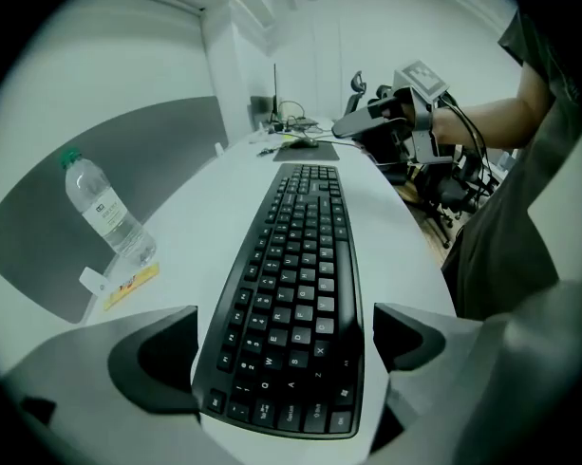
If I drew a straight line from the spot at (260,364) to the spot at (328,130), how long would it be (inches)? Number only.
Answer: 41.0
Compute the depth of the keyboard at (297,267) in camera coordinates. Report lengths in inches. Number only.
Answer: 5.9
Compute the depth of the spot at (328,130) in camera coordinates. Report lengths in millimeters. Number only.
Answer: 770
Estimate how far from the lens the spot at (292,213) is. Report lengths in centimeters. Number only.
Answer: 21.1
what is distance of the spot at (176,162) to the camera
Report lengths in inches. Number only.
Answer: 13.2
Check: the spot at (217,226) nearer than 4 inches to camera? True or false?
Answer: false
